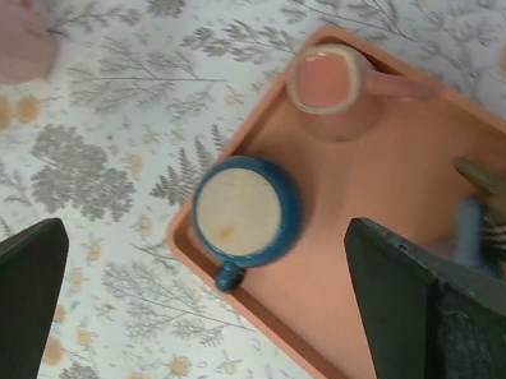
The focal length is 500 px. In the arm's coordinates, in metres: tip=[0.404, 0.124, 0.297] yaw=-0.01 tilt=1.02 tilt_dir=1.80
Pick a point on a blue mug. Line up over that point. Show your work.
Blue mug: pixel (281, 239)
Spot straight below the gripper: (328, 225)
Gap right in the picture ≈ -0.023 m
Gap up in the picture ≈ -0.009 m
Picture right, in the arm's axes = (cos(yaw), sin(yaw)) = (cos(-0.01), sin(-0.01)) = (1.000, -0.010)
Picture up, in the arm's axes = (-sin(yaw), cos(yaw)) = (0.010, 1.000)
Move = gap right · picture right + gap up · picture up = -0.023 · (1.000, -0.010) + (-0.009) · (0.010, 1.000) = (-0.023, -0.009) m
New position = tip + move = (0.404, 0.124) + (-0.023, -0.009) = (0.381, 0.115) m
Distance to move = √((-0.023)² + (-0.009)²) = 0.025 m
Lined up to begin with (within 0.02 m)? 0.025 ≥ 0.02, so no
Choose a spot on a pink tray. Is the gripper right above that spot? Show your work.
Pink tray: pixel (391, 176)
Spot straight below the gripper: (328, 225)
Gap right in the picture ≈ 0.050 m
Gap up in the picture ≈ 0.036 m
Picture right, in the arm's axes = (cos(yaw), sin(yaw)) = (cos(-0.01), sin(-0.01)) = (1.000, -0.010)
Picture up, in the arm's axes = (-sin(yaw), cos(yaw)) = (0.010, 1.000)
Move = gap right · picture right + gap up · picture up = 0.050 · (1.000, -0.010) + 0.036 · (0.010, 1.000) = (0.050, 0.035) m
New position = tip + move = (0.404, 0.124) + (0.050, 0.035) = (0.454, 0.159) m
Distance to move = √(0.050² + 0.035²) = 0.061 m
Lined up (within 0.02 m)? 0.061 ≥ 0.02, so no
